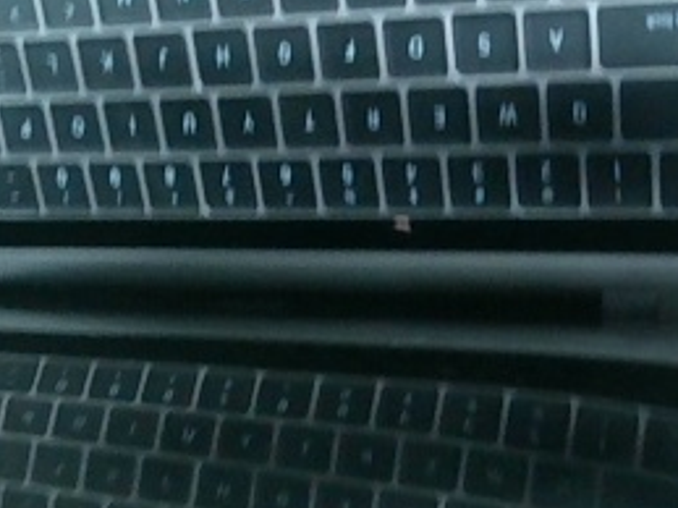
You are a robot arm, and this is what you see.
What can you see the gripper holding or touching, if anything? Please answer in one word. Nothing
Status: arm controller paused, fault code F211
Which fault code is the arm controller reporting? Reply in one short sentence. The arm controller is reporting fault code F211.
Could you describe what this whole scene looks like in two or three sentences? A keyboard with dark keys and pale letters fills the upper part of the view, appearing upside down. Below it is a dark strip with a small pinkish mark, then a greyish band. At the bottom, a dark glossy surface shows a dim reflection of the keys.
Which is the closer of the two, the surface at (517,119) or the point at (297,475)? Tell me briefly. It looks like the point at (297,475) is nearer.
